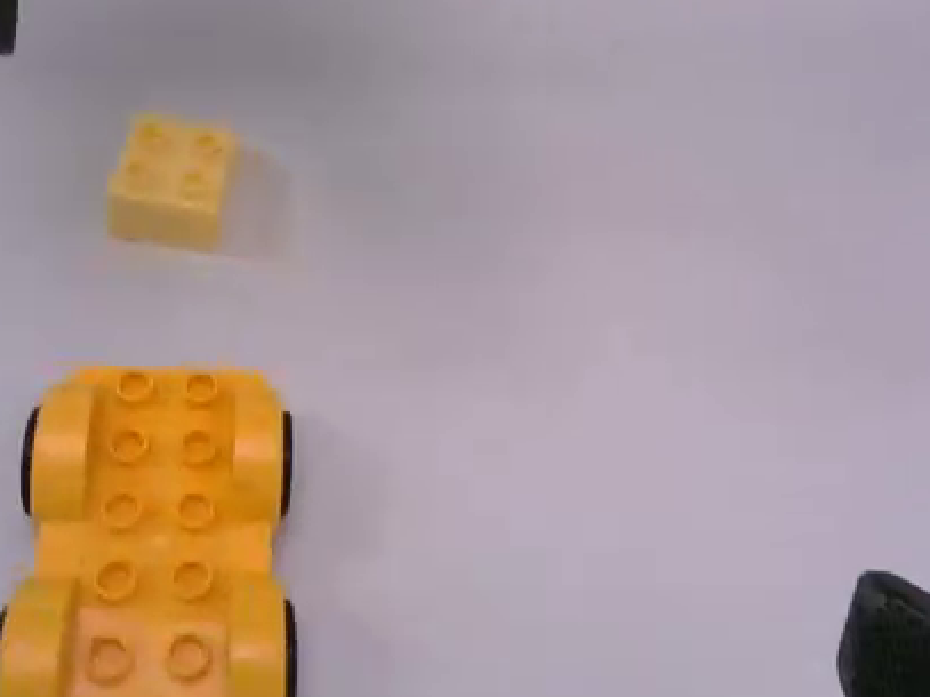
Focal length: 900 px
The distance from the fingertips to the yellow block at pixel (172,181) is 19.7 cm.
